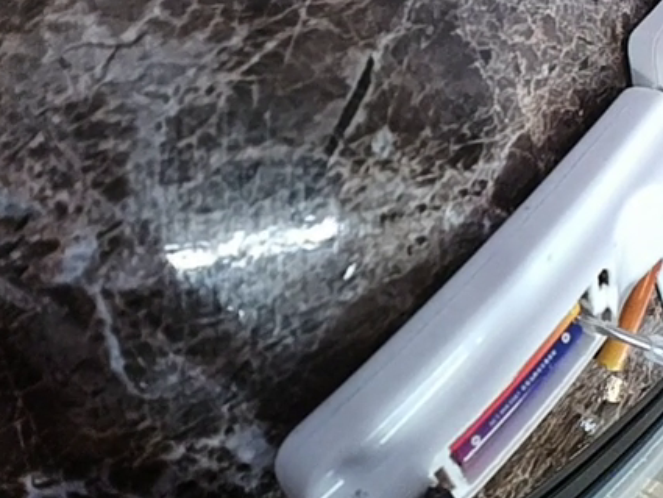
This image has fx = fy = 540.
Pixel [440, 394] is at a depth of 4in.
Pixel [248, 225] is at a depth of 3in.
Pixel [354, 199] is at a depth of 3in.
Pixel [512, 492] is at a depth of 7in.
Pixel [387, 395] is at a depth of 4in.
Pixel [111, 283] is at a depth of 3in.
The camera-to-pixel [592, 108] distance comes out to 5in.
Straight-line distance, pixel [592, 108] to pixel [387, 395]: 4in.
